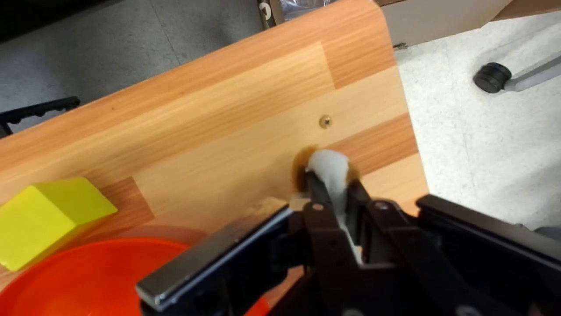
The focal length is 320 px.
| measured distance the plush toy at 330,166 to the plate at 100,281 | 17.0 centimeters |
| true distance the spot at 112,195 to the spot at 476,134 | 90.9 centimeters |
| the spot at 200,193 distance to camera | 20.6 centimeters |
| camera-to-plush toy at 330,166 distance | 16.7 centimeters |
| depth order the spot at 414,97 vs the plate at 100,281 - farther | The spot at 414,97 |
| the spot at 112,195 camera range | 19.9 centimeters |
